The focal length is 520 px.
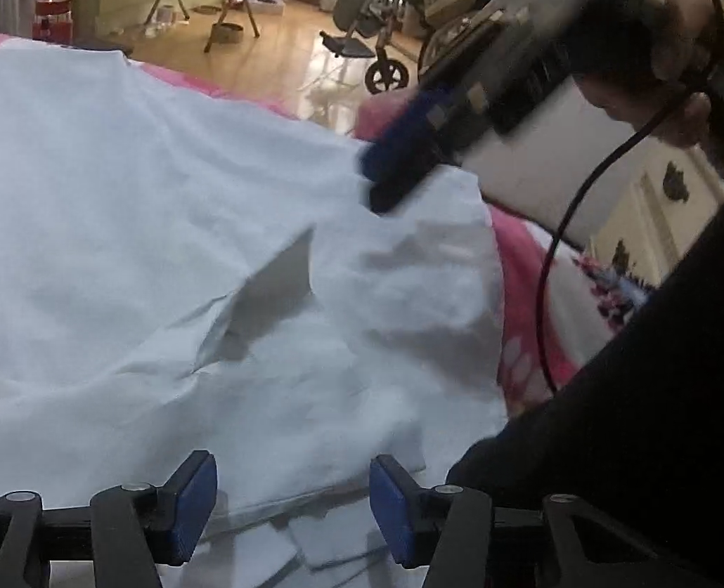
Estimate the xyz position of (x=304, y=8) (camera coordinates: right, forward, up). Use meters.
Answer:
(-0.247, 2.359, 1.460)

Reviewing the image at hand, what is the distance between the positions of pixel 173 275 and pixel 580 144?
3.458 ft

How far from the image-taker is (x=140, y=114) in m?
0.328

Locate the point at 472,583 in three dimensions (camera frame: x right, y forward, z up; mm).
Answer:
(17, 66, -41)

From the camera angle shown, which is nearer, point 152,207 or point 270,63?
point 152,207

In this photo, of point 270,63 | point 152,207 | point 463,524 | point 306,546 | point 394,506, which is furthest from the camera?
point 270,63

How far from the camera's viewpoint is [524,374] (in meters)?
0.262

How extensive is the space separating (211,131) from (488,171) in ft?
3.347

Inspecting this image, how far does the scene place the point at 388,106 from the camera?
1327 millimetres

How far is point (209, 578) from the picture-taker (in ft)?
0.465

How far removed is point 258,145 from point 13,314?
195 mm

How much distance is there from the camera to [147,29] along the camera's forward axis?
1700 mm

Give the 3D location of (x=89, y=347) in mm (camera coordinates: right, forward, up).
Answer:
(-116, 201, -21)

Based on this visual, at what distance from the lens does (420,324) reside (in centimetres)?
26.2

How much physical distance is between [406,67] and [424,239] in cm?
151.1

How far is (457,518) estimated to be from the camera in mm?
87

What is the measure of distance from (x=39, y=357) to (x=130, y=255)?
0.248ft

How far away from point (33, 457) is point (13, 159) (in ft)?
0.708

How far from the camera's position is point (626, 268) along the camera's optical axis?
2.565 feet

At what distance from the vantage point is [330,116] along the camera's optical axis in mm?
1585

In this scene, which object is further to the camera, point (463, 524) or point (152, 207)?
point (152, 207)

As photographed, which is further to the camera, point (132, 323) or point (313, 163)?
point (313, 163)

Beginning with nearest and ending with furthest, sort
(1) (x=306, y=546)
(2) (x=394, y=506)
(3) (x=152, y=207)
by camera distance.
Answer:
1. (2) (x=394, y=506)
2. (1) (x=306, y=546)
3. (3) (x=152, y=207)
